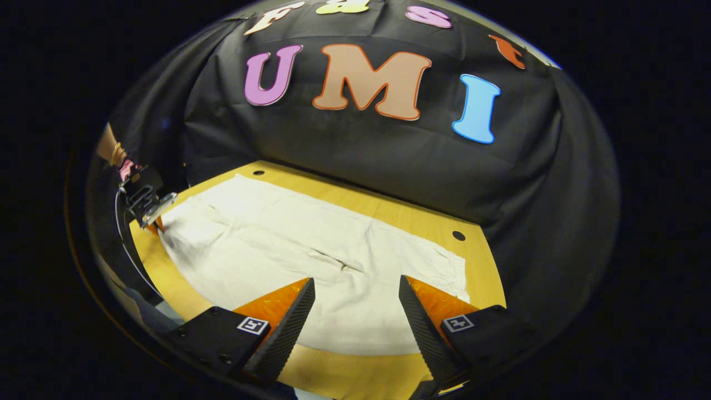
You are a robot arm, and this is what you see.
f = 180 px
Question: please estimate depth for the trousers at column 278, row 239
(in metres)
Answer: Roughly 0.374 m from the viewpoint.

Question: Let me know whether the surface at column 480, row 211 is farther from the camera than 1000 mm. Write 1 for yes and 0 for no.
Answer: 0

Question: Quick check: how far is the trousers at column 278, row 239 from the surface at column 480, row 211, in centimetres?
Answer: Just about 71.5 cm.

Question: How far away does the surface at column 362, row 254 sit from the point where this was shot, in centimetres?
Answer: Its depth is about 39.1 cm.

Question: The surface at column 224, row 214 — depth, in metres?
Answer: Somewhere near 0.390 m.

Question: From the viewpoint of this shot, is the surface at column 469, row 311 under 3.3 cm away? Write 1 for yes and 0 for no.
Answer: 0

